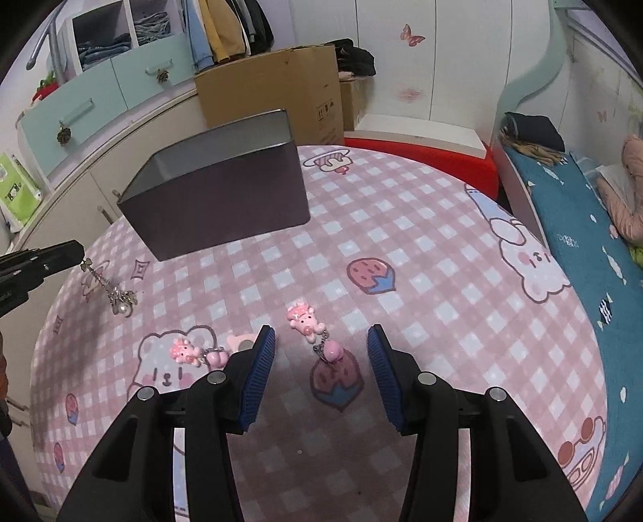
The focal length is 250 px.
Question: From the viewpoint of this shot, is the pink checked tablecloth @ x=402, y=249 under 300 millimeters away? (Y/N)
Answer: Y

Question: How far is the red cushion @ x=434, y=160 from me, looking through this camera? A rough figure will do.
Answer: About 966 millimeters

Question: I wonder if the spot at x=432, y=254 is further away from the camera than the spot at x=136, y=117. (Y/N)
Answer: N

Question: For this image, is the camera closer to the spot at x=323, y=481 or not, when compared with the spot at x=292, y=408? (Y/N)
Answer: Y

